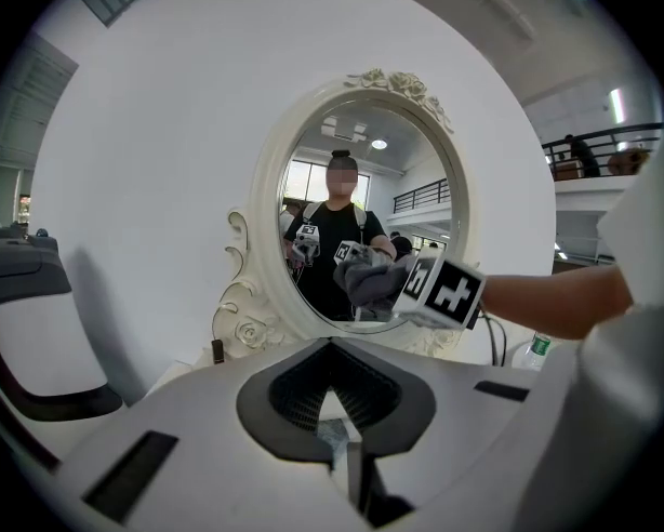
farther from lens, the spot at x=465, y=165 or the spot at x=235, y=287 - The spot at x=465, y=165
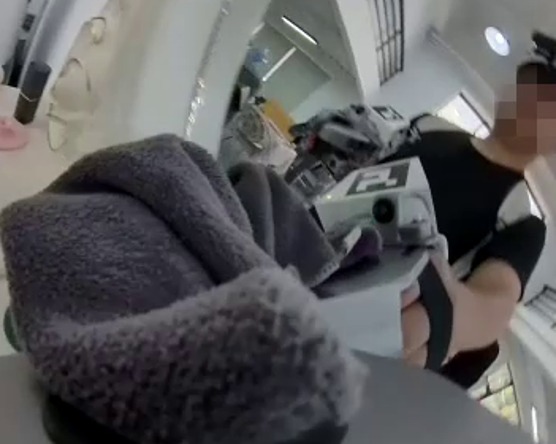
farther from lens, the cloth @ x=165, y=324 or the spot at x=189, y=172 - The spot at x=189, y=172
